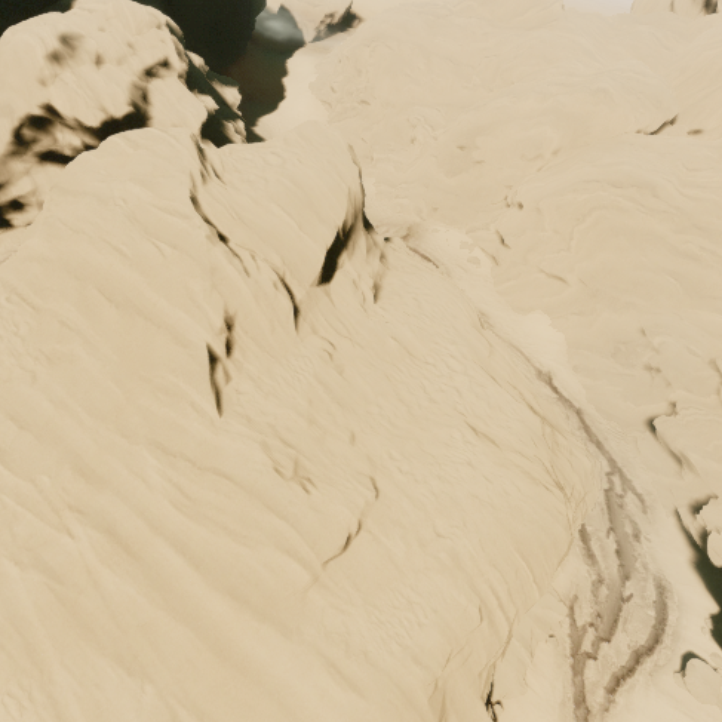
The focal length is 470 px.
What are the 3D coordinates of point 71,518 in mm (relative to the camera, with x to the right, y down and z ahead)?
(-7628, 4079, 12239)

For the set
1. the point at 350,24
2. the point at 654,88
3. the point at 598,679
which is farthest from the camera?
the point at 350,24

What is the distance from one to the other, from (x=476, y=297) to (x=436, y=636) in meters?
25.5

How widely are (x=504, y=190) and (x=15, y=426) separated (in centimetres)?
3571

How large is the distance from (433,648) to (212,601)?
18.5ft

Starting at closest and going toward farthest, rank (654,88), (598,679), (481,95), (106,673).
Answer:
(106,673), (598,679), (654,88), (481,95)

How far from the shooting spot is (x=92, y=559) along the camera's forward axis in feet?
39.1

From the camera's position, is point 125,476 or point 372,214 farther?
point 372,214

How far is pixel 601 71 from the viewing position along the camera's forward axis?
115 ft

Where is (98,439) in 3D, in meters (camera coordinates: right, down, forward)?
(-7.48, 2.19, 13.09)

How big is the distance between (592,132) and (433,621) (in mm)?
33655

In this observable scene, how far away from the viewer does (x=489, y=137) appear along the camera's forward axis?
36022 mm

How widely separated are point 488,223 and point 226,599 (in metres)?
33.1

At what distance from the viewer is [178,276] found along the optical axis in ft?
46.9

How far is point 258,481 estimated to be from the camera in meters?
12.2

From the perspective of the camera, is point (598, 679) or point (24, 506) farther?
point (598, 679)

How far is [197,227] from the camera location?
14748 millimetres

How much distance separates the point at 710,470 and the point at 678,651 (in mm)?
7970

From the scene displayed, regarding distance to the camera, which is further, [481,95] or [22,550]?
[481,95]

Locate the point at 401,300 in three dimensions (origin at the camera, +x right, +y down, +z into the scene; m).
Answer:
(1.68, -2.79, 21.18)

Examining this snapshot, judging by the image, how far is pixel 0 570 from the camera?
11610 mm

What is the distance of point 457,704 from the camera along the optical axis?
13867 mm

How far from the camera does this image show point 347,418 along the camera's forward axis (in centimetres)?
1579
